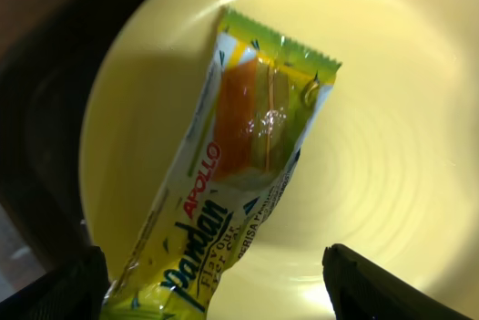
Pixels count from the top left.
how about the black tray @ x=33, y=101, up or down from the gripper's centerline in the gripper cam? up
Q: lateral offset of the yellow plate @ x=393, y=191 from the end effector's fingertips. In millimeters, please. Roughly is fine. 81 right
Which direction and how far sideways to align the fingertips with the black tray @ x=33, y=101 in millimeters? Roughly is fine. 86 left
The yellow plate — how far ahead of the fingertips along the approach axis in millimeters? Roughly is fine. 39
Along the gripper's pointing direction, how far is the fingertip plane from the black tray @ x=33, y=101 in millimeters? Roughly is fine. 67
